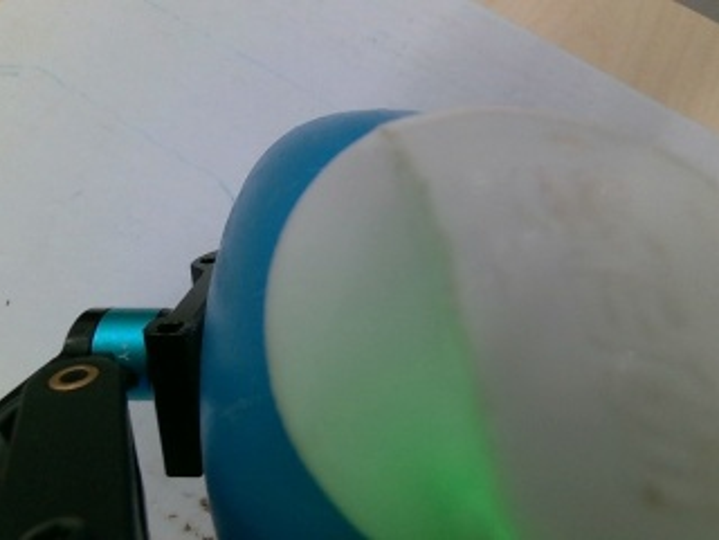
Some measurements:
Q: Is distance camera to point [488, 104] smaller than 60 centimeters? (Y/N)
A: Y.
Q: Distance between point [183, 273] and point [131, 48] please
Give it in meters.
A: Roughly 0.137 meters.
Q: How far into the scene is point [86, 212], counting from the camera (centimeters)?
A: Estimated at 22.9 centimeters.
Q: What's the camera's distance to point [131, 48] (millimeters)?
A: Its depth is about 264 millimeters.
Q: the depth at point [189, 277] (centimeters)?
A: Point [189, 277] sits about 22.3 centimeters away.
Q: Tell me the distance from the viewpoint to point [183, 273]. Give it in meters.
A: It's 0.223 meters away.
